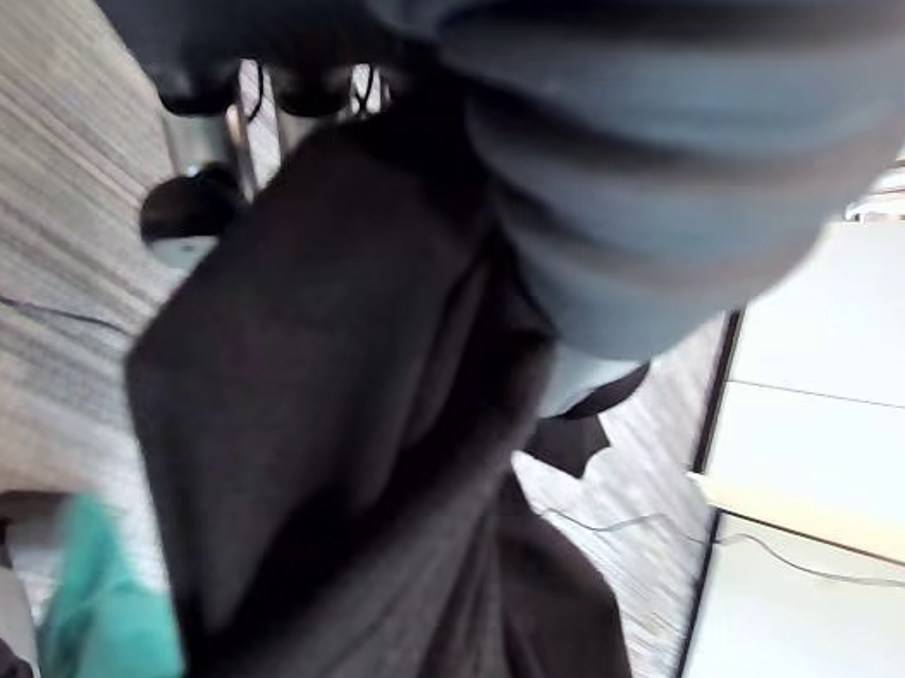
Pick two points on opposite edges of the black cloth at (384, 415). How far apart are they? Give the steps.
Real size ≈ 5.6 cm
Edges: (148, 471), (545, 378)
Size in the image = √((545 - 148)² + (471 - 378)²) = 408 px
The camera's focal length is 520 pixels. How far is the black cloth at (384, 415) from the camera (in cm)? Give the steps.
Distance from the camera = focal length × real size / size in the image = 520 × 5.6 / 408 = 7.1 cm
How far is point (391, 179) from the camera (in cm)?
7.3
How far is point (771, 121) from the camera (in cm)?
4.7
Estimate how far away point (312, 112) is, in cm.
12.5
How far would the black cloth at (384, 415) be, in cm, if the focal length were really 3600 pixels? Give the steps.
Distance from the camera = focal length × real size / size in the image = 3600 × 5.6 / 408 = 49.4 cm
